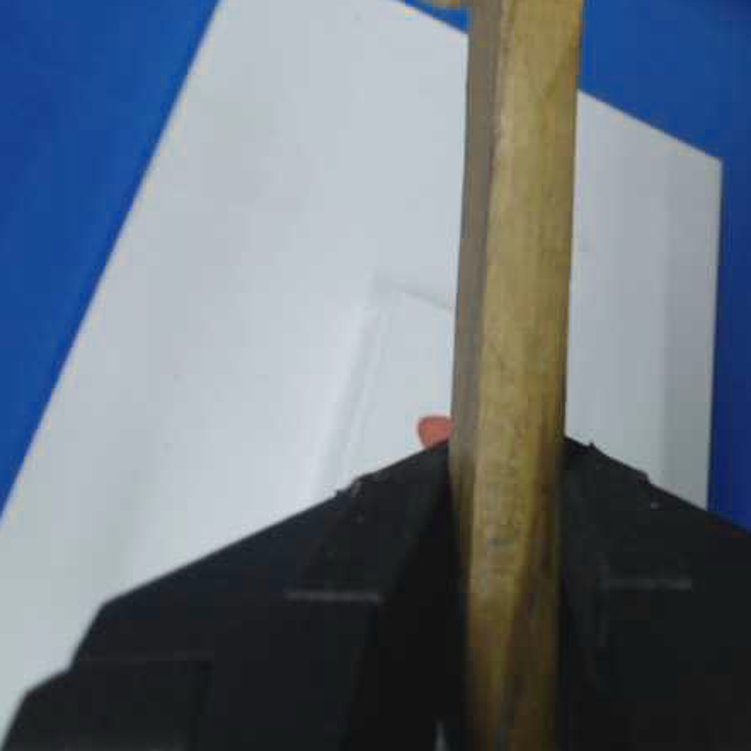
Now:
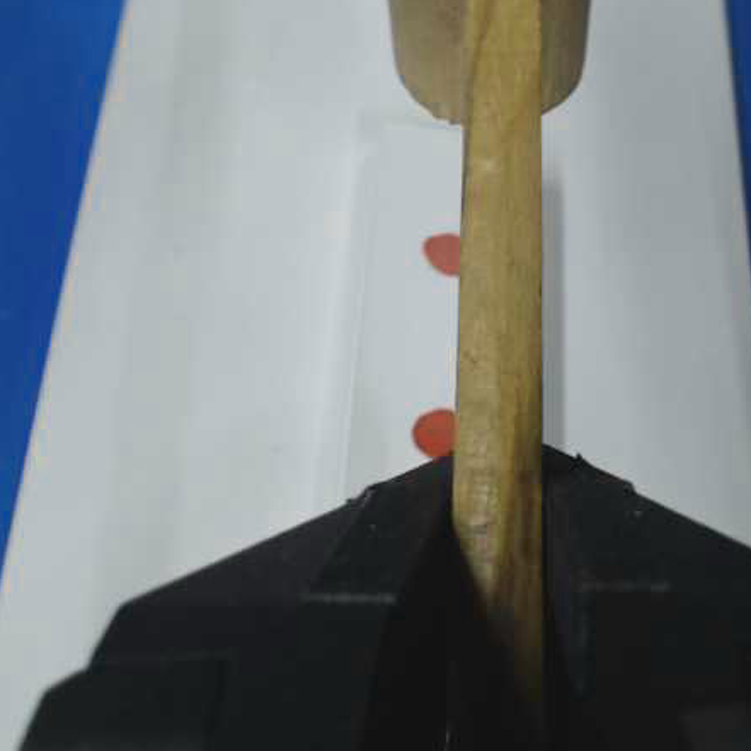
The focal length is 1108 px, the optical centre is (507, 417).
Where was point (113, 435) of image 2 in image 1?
[71, 514]
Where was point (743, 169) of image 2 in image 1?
[719, 378]
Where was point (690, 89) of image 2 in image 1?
[685, 290]
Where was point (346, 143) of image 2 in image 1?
[361, 267]
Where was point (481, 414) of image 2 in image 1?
moved
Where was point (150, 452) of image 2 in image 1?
[105, 540]
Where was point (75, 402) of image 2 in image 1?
[39, 472]
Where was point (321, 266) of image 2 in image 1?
[313, 384]
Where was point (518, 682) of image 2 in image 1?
moved
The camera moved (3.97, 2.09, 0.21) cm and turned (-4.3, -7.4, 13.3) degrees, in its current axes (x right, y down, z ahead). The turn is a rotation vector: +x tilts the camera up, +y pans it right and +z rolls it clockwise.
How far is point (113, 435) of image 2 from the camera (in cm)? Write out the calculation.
Same point in image 1: (71, 514)
Lens distortion: small
With the camera's turn undone = (71, 514) rotated by (4.3, 7.4, -13.3) degrees = (253, 506)
Disparity in x = 253 − 113 = 140 px
Pixels from centre = 253 − 507 = -254 px
Depth = (focal length × move right − pixels from centre × move ahead) ÷ disparity = (1108 × 3.97 − (-254) × 0.21) ÷ 140 = (4398.76 − (-53.34)) ÷ 140 = 4452.1 ÷ 140 = 31.8 cm
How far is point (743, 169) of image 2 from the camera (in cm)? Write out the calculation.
Same point in image 1: (719, 378)
Lens distortion: small
With the camera's turn undone = (719, 378) rotated by (4.3, 7.4, -13.3) degrees = (847, 225)
Disparity in x = 847 − 743 = 104 px
Pixels from centre = 847 − 507 = 340 px
Depth = (focal length × move right − pixels from centre × move ahead) ÷ disparity = (1108 × 3.97 − 340 × 0.21) ÷ 104 = (4398.76 − 71.4) ÷ 104 = 4327.36 ÷ 104 = 41.6 cm
